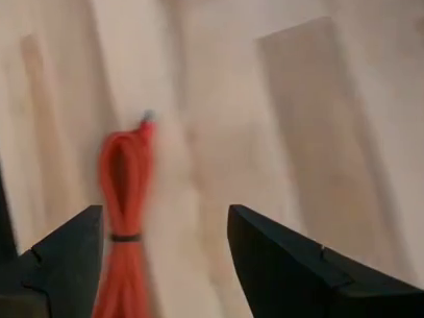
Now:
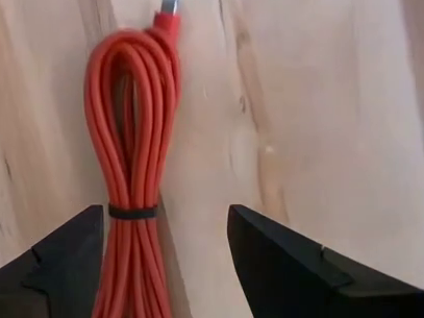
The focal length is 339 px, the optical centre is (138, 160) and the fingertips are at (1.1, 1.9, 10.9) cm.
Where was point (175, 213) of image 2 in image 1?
[151, 248]
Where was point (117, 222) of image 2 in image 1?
[114, 245]
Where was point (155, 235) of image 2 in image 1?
[138, 258]
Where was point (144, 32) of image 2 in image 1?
[133, 133]
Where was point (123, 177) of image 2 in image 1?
[119, 214]
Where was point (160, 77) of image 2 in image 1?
[141, 158]
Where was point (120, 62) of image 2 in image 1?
[119, 149]
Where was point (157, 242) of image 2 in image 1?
[140, 263]
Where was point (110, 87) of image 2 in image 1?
[112, 162]
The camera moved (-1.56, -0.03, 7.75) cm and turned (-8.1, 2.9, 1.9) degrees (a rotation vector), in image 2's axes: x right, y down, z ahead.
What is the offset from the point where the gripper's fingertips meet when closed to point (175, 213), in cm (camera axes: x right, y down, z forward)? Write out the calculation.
Same point in image 1: (151, 248)
Lens distortion: small
Corrected for the turn = (151, 248) rotated by (8.1, -2.9, -1.9) degrees = (136, 198)
Disparity in x = 136 - 175 = -39 px
Pixels from centre = 136 - 138 = -2 px
Depth = (focal length × move right - pixels from centre × move ahead) / disparity = (339 × (-1.56) - (-2) × 7.75) / (-39) = (-528.84 - (-15.5)) / (-39) = -513.34 / (-39) = 13.2 cm
Right of the camera = (x - centre x) × depth / focal length = (175 - 138) × 13.2 / 339 = 1.4 cm
Down from the camera = (y - centre y) × depth / focal length = (213 - 160) × 13.2 / 339 = 2.1 cm
Offset = (right, down, depth) - fingertips = (1.4, 2.1, 13.2) - (1.1, 1.9, 10.9) = (0.3, 0.2, 2.3) cm
Is that point where the fingertips would close? no
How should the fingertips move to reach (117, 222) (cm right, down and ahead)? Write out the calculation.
Same point in image 1: (114, 245)
Lens distortion: small
Corrected for the turn = (114, 245) rotated by (8.1, -2.9, -1.9) degrees = (99, 197)
Disparity in y = 197 - 222 = -25 px
Pixels from centre = 197 - 160 = 37 px
Depth = (focal length × move down - pixels from centre × move ahead) / disparity = (339 × (-0.03) - 37 × 7.75) / (-25) = (-10.17 - 286.75) / (-25) = -296.92 / (-25) = 11.9 cm
Right of the camera = (x - centre x) × depth / focal length = (117 - 138) × 11.9 / 339 = -0.7 cm
Down from the camera = (y - centre y) × depth / focal length = (222 - 160) × 11.9 / 339 = 2.2 cm
Offset = (right, down, depth) - fingertips = (-0.7, 2.2, 11.9) - (1.1, 1.9, 10.9) = (-1.8, 0.3, 1.0) cm
Is that point where the fingertips would close? maybe
